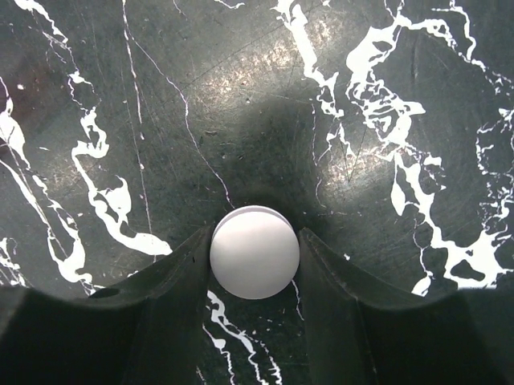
distance from fingertips to the white round cap = 0.013 m
